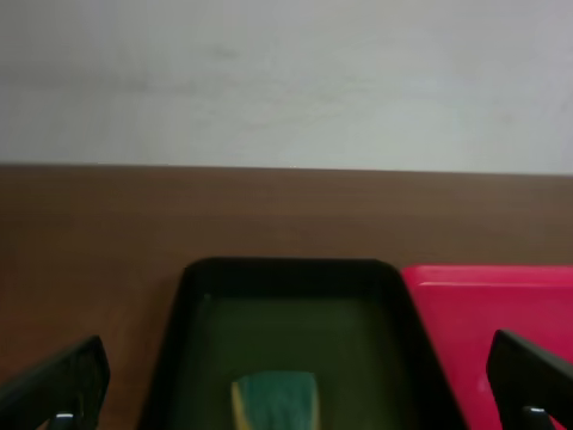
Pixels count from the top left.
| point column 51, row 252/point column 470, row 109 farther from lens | Point column 470, row 109 |
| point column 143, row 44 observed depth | 52.4cm |
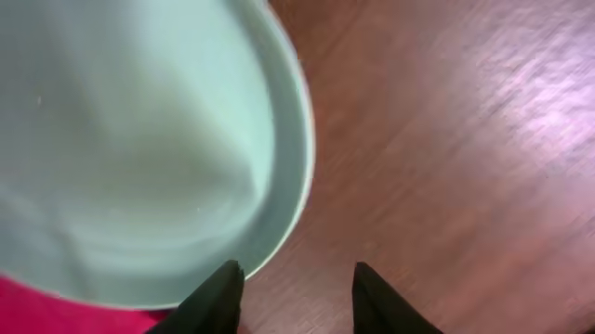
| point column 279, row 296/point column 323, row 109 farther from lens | Point column 279, row 296 |
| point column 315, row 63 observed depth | 13.3cm |
